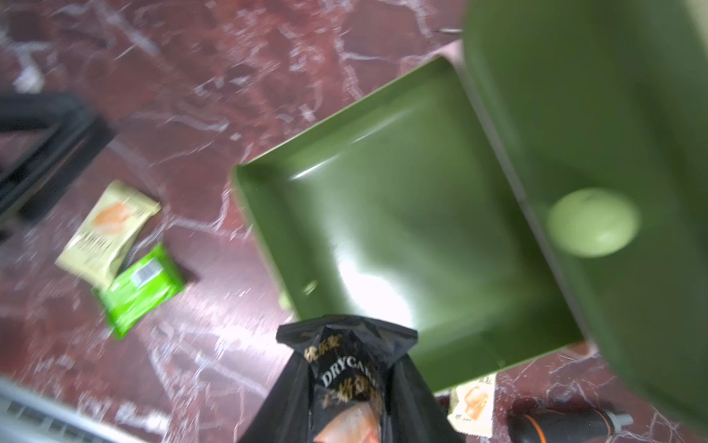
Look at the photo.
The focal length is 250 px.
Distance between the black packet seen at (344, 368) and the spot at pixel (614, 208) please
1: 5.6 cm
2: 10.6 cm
2
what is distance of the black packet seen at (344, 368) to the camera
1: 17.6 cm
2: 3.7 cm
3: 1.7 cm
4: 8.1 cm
4
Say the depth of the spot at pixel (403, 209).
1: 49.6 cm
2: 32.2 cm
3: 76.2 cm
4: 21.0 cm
4
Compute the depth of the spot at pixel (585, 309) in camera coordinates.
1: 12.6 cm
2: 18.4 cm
1
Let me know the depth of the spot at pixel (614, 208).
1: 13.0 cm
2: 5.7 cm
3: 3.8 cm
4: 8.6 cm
4
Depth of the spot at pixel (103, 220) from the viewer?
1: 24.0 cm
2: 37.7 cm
1
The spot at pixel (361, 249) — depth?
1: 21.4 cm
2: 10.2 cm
1
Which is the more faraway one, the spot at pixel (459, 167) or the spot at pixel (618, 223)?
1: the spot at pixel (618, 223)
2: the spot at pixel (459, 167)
2
